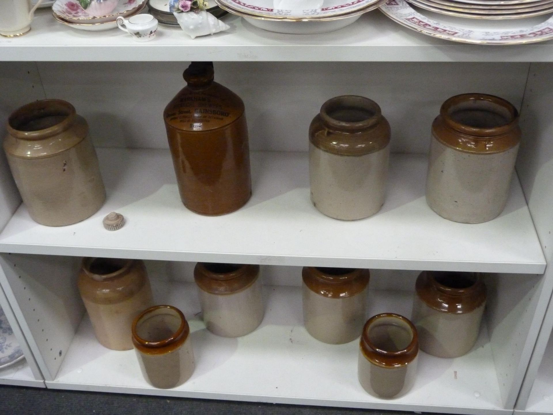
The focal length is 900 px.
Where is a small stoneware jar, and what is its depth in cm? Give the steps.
Position in the image: (471, 158)
Edges: (459, 221), (484, 94)
Size in the image = √((484 - 459)² + (221 - 94)²) = 129 px
True size ≈ 21.1 cm
Depth = focal length · true size / size in the image = 900 · 21.1 / 129 = 147.2 cm
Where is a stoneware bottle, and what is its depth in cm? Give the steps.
Position in the image: (208, 144)
Edges: (196, 62), (219, 213)
Size in the image = √((219 - 196)² + (213 - 62)²) = 153 px
True size ≈ 25.3 cm
Depth = focal length · true size / size in the image = 900 · 25.3 / 153 = 148.8 cm
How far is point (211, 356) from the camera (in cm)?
178.1
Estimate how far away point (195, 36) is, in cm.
133.8
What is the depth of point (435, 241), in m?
1.499
